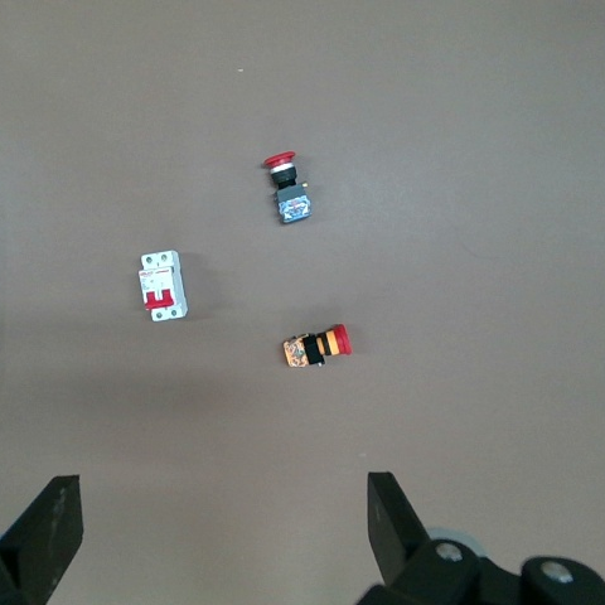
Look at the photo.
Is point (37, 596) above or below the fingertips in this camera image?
Below.
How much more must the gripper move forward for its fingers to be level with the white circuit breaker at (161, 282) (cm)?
38.0 cm.
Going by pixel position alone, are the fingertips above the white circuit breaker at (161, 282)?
No.
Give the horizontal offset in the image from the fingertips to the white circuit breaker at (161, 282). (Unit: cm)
8.9 cm to the left.
